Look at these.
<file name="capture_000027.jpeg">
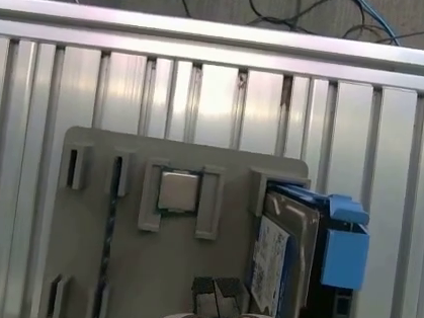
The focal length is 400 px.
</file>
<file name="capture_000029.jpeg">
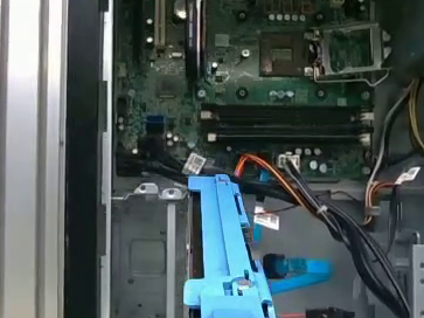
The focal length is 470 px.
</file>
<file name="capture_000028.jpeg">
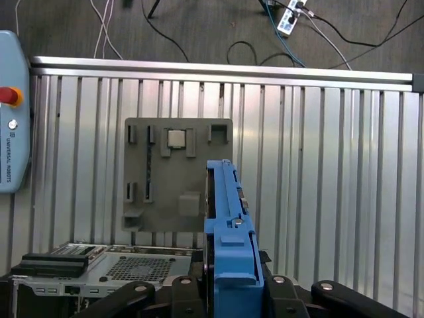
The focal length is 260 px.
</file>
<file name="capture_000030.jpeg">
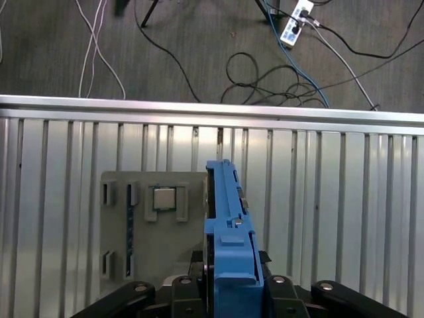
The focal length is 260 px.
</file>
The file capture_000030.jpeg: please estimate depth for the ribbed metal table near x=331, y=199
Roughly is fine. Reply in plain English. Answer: Close to 17 in.
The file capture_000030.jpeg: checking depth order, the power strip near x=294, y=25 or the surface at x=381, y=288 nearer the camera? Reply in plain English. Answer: Looks like the surface at x=381, y=288.
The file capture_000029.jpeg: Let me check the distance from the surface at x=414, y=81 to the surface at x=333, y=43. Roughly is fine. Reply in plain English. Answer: About 3 in apart.
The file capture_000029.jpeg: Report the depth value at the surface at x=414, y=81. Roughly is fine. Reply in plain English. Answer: Maybe 17 in.
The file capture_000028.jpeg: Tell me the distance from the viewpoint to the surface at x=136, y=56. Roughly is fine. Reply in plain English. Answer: Estimated at 54 in.
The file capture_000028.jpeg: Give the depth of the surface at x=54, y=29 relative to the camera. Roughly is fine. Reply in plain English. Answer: I'd estimate 54 in.
